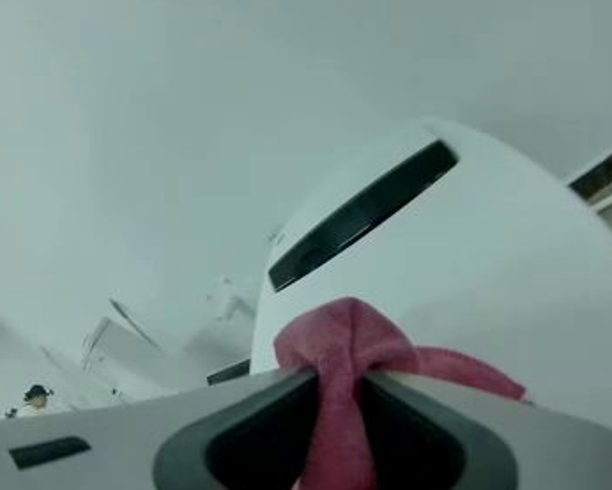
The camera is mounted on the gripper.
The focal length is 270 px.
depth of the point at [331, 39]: 42 centimeters
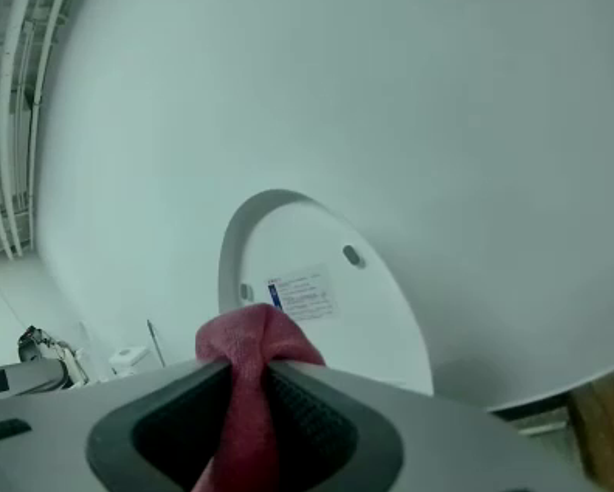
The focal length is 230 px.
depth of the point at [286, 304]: 51 centimeters
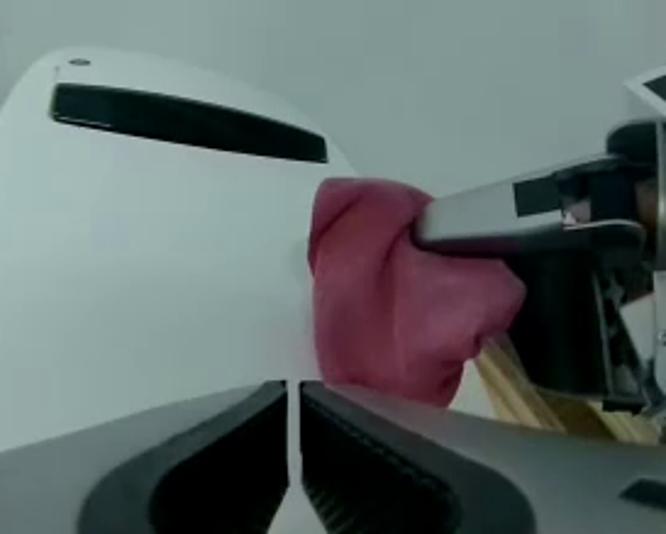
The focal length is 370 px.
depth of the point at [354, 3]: 57 centimeters
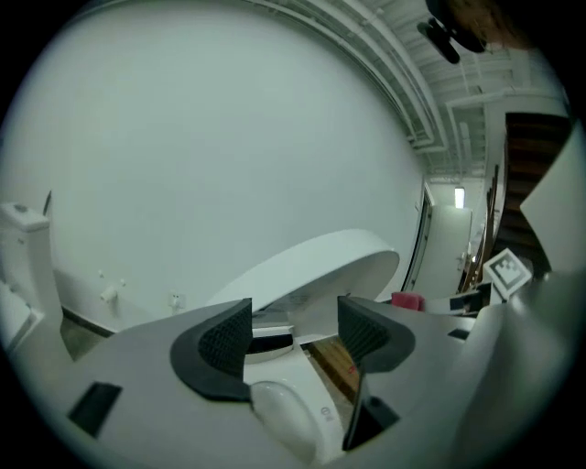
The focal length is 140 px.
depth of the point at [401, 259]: 148 centimeters
